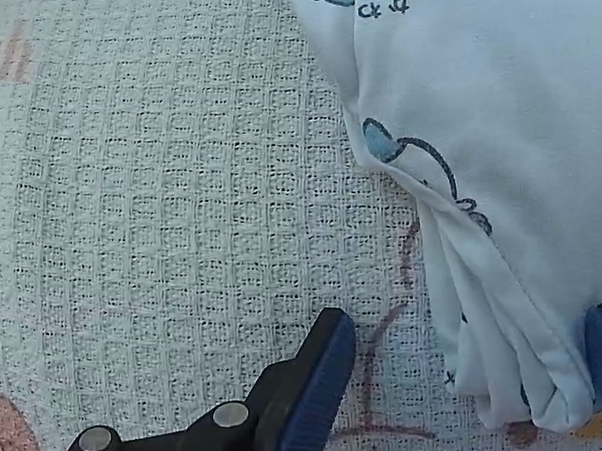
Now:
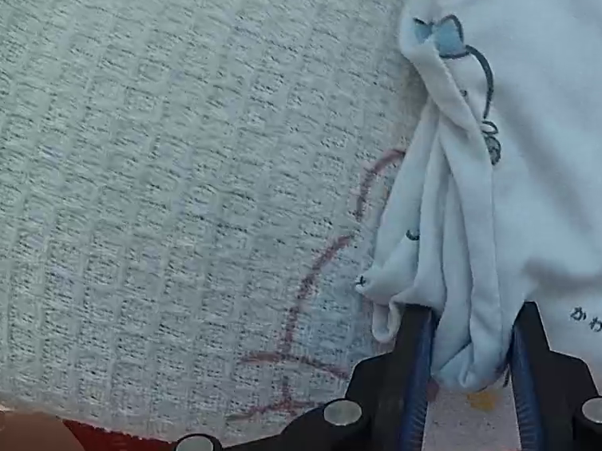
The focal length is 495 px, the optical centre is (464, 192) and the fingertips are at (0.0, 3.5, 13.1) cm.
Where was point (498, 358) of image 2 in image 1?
[587, 390]
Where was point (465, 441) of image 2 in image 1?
out of view
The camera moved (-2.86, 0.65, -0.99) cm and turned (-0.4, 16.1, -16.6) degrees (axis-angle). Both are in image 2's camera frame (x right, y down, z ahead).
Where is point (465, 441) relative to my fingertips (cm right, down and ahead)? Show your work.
Same point in image 1: out of view, so can't triangulate
Depth: about 14.5 cm
Right of the camera: about 0.0 cm
Down from the camera: about 8.0 cm
From the fingertips = (right, down, depth) - fingertips = (0.0, 8.0, 14.5) - (0.0, 3.5, 13.1) = (0.0, 4.5, 1.4) cm
Between the fingers? no
